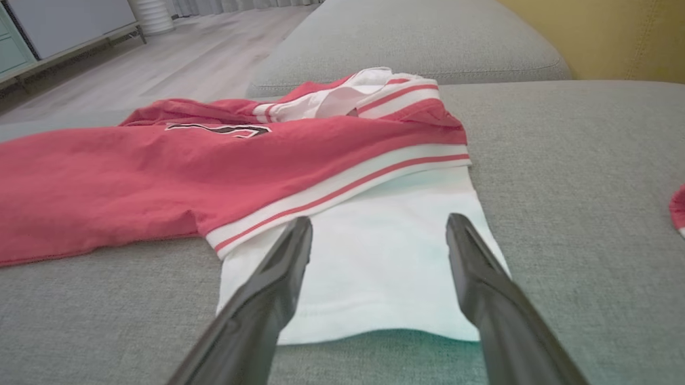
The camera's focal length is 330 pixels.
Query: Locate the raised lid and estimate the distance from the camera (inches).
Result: Not in view.
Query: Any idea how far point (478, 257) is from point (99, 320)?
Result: Around 7.1 inches.
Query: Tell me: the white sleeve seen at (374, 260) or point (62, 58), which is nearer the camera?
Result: The white sleeve seen at (374, 260).
